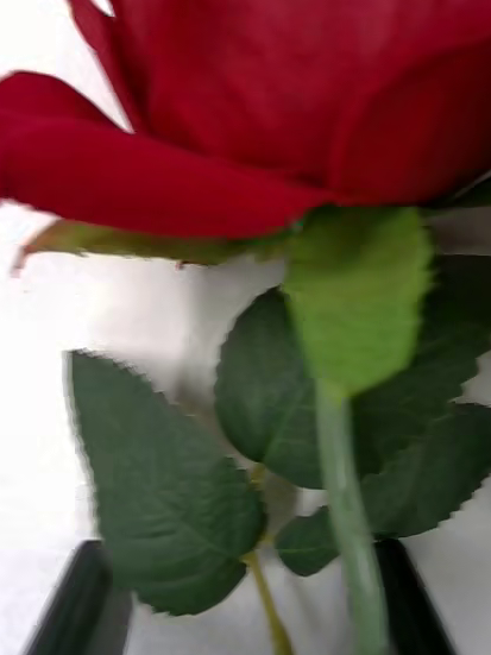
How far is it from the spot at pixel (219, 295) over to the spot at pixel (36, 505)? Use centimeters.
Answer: The straight-line distance between the spot at pixel (219, 295) and the spot at pixel (36, 505) is 6.3 cm.
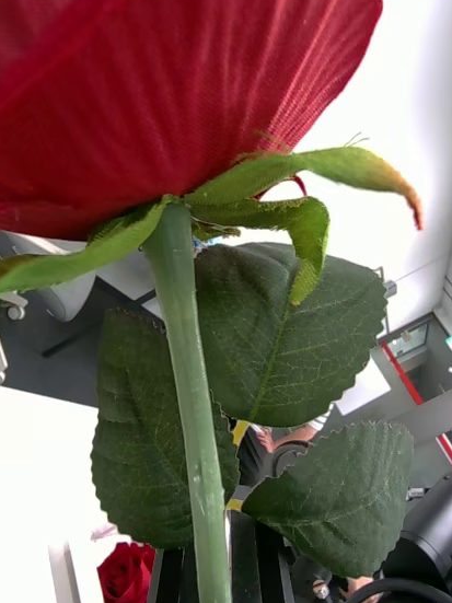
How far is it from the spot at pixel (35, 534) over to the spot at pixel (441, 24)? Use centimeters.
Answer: The straight-line distance between the spot at pixel (35, 534) and the spot at pixel (441, 24) is 288.4 cm.
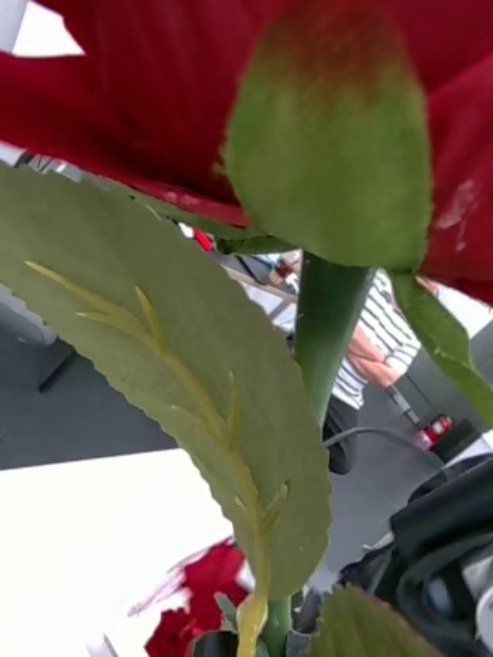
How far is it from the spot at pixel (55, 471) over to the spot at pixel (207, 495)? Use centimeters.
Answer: The straight-line distance between the spot at pixel (55, 471) and the spot at pixel (207, 495) is 28.5 cm.
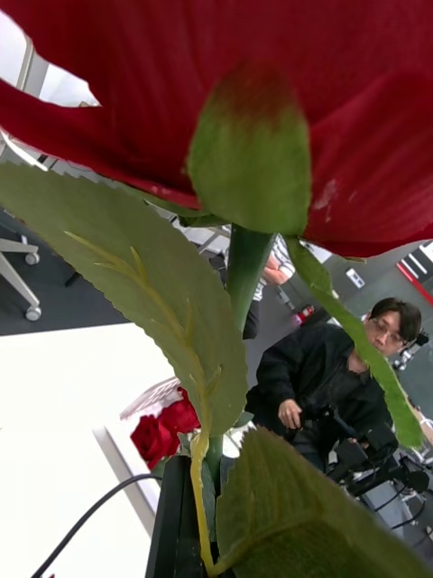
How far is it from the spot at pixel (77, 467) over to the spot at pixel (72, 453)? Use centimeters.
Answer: The straight-line distance between the spot at pixel (77, 467) and the spot at pixel (72, 453) is 2.1 cm.
